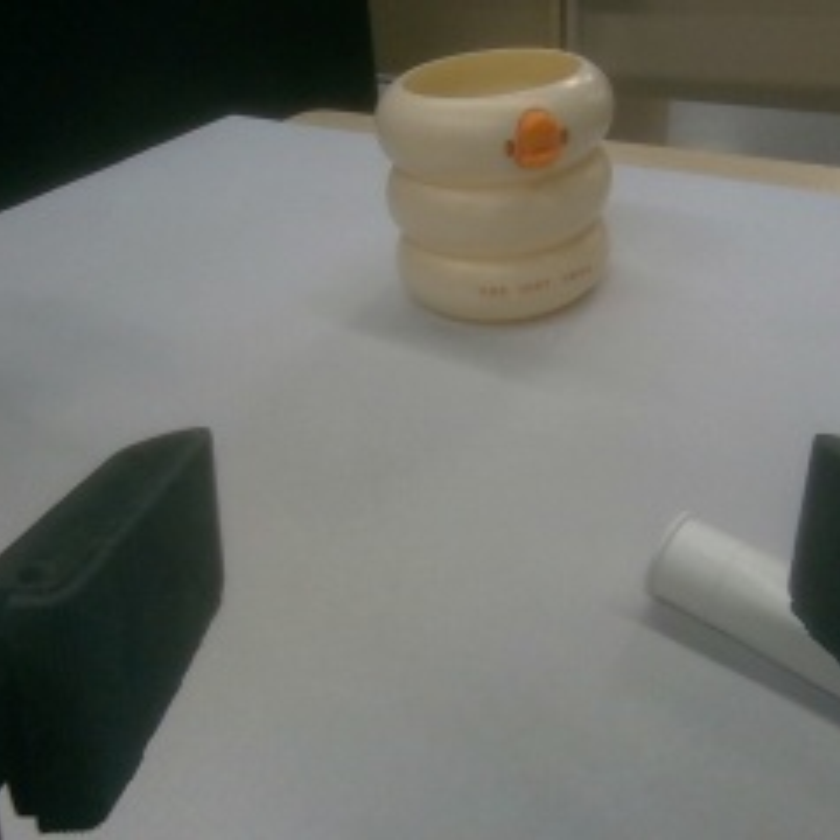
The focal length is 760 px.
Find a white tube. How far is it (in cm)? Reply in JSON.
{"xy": [712, 575], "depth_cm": 20.2}
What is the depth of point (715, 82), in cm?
173.1
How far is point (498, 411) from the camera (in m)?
0.30
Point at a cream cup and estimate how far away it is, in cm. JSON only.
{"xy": [495, 113], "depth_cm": 29.4}
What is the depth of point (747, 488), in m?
0.26
